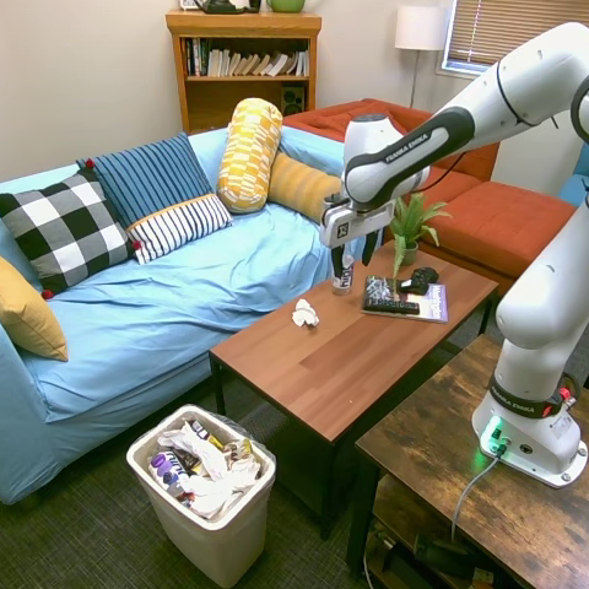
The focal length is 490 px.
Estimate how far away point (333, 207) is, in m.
0.982
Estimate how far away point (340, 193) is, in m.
1.010
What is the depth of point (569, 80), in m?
0.636
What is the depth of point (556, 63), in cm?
63.0
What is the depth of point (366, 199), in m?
0.855
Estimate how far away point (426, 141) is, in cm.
75.5
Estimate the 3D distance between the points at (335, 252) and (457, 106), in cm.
41.9
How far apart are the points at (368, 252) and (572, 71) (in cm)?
57.3
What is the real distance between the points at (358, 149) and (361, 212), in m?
0.139
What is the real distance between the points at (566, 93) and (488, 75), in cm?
11.1
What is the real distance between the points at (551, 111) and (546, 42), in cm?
9.1
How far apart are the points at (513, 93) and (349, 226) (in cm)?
42.2
